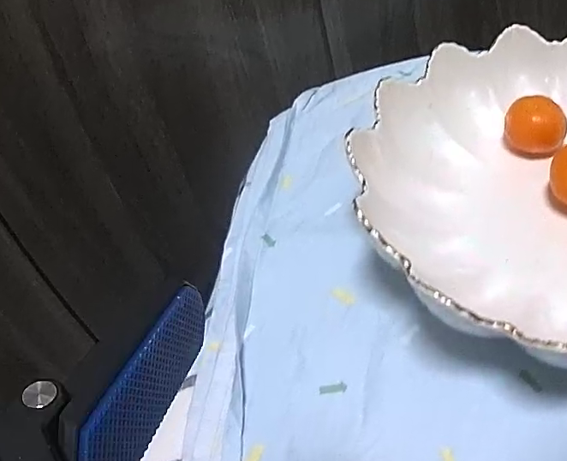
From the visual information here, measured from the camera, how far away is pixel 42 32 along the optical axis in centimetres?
41.6

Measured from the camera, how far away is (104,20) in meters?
0.429

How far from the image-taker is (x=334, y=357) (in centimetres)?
28.5

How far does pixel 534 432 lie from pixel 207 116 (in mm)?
415

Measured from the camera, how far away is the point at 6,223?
1.694ft

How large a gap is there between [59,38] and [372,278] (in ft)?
1.120

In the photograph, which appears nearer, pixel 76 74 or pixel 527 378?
pixel 527 378

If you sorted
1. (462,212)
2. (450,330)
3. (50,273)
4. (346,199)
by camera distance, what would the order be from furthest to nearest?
1. (50,273)
2. (346,199)
3. (462,212)
4. (450,330)

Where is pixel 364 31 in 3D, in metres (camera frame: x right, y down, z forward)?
(0.080, -0.207, 0.516)

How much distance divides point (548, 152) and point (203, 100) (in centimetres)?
32.8

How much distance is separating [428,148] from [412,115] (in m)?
0.026

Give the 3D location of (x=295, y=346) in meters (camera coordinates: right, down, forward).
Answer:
(0.005, 0.066, 0.296)

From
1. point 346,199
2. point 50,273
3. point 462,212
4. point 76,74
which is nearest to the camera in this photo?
point 462,212

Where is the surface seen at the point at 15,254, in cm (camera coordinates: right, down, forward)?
(-30.5, 3.9, 54.2)

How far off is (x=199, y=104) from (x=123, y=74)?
0.084m

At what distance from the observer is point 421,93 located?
0.349 metres

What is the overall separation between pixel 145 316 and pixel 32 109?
1.426 feet

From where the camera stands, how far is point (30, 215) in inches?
20.52

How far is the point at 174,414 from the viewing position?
0.289 m

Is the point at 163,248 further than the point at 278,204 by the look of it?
Yes

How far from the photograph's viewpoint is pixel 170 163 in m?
0.541

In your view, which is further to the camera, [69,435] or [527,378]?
[527,378]

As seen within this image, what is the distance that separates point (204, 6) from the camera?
45.0 cm
